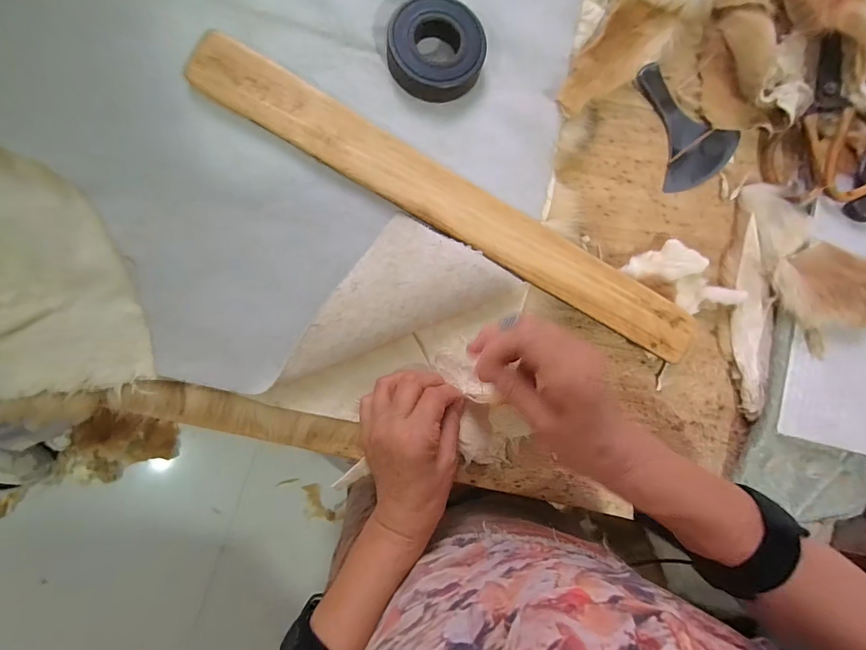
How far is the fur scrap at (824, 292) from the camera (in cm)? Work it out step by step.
Edge pixels: (818, 241), (818, 357)
Physical size ≈ 11.3 cm
Size in pixels = 357 - 241 = 116 px
Focal length ≈ 390 px
Depth = focal length * physical size / size in pixels = 390 * 11.3 / 116 = 38.0 cm
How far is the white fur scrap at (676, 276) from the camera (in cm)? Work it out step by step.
Edge pixels: (621, 268), (747, 297)
Physical size ≈ 12.7 cm
Size in pixels = sqrt((747 - 621)^2 + (297 - 268)^2) = 129 px
Depth = focal length * physical size / size in pixels = 390 * 12.7 / 129 = 38.4 cm
